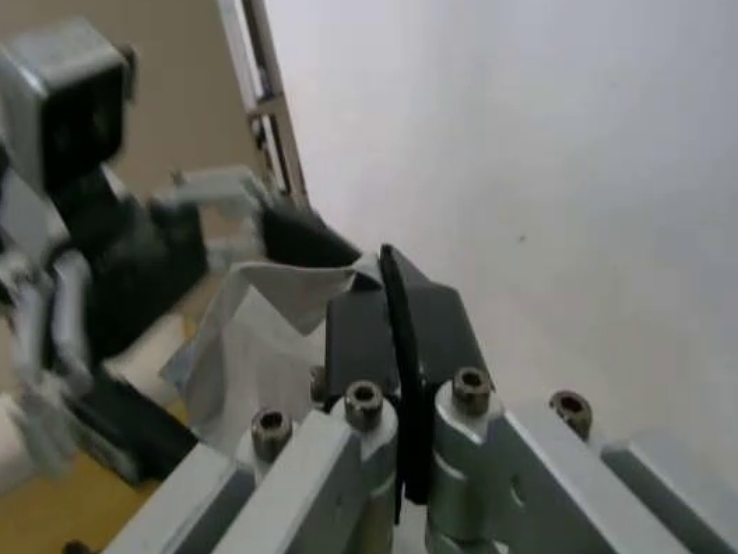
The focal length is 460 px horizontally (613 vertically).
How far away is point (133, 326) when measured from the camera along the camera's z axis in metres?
0.204

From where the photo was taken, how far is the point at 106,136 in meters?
0.197

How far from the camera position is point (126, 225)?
0.212m

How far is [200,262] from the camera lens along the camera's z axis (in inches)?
8.98

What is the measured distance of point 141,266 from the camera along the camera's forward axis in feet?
0.667

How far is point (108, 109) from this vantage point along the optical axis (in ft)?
0.621

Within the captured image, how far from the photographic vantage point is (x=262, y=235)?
23.1 centimetres

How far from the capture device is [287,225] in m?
0.229

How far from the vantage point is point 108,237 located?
20.5 centimetres
